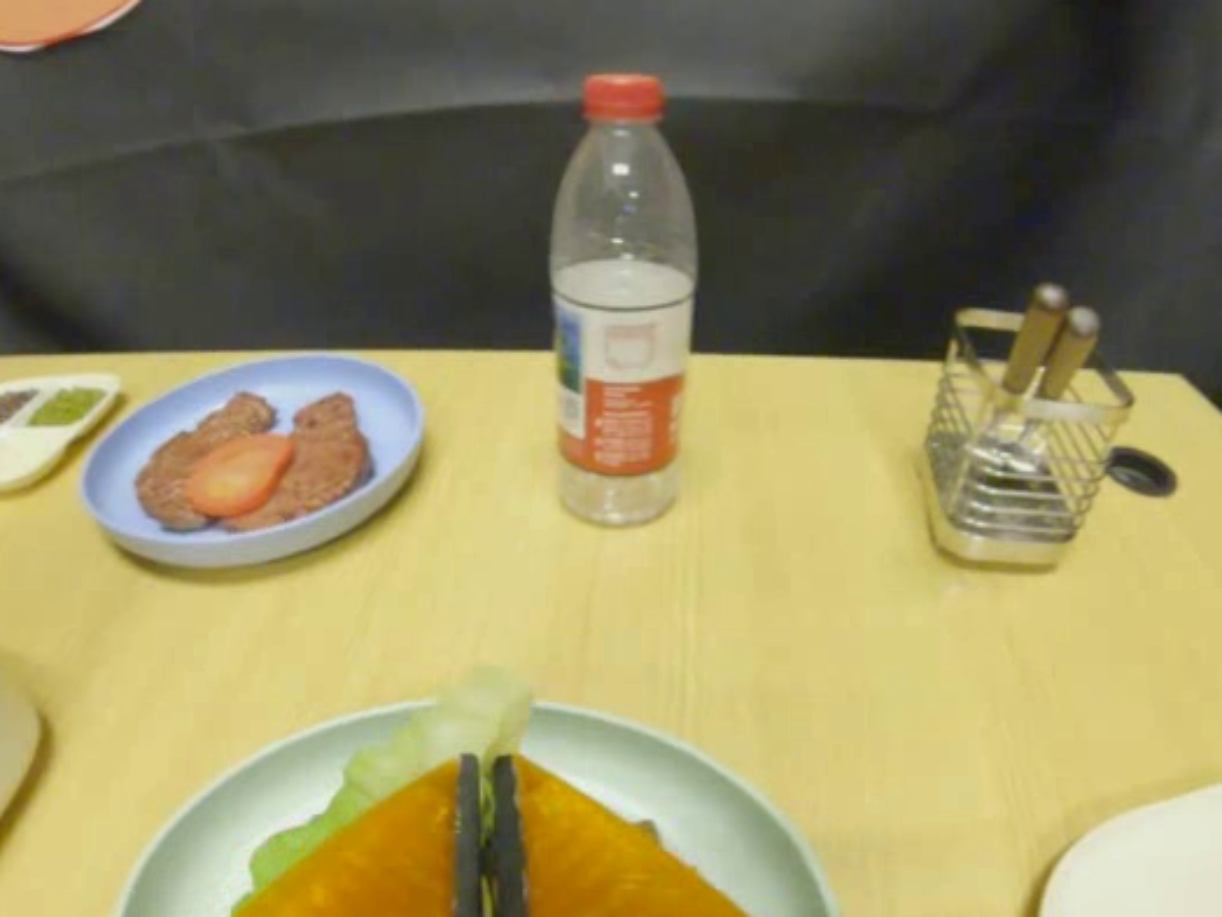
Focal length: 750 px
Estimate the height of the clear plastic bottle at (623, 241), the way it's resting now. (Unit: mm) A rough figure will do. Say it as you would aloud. Two hundred twenty-four millimetres.
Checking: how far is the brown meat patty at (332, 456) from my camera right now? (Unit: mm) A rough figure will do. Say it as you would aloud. Four hundred eighteen millimetres.
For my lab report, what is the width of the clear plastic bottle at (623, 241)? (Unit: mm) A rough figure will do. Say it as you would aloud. Fifty-eight millimetres.
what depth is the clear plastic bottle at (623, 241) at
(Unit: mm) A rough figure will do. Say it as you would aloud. Two hundred ninety-six millimetres.
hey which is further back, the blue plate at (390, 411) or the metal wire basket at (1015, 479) The blue plate.
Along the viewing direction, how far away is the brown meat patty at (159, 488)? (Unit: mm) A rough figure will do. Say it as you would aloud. Three hundred ninety-six millimetres.
